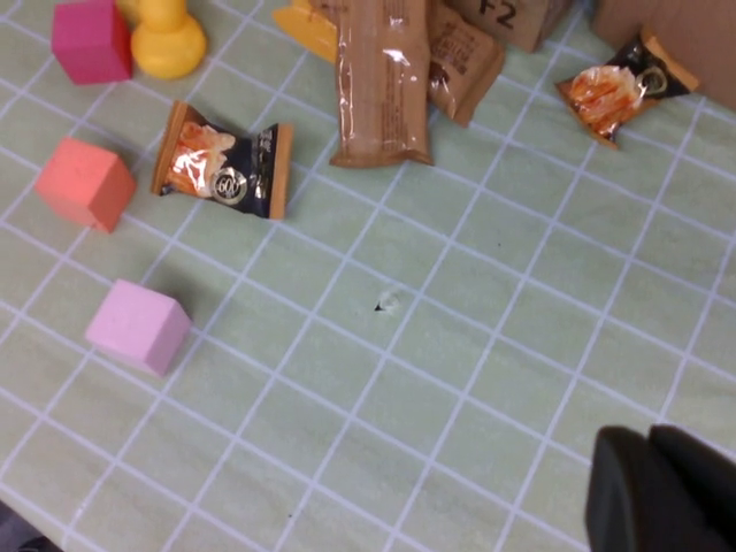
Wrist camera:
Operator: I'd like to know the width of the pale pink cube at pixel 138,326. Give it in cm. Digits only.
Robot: 4.7
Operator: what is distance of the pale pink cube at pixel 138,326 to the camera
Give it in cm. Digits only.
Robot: 36.4
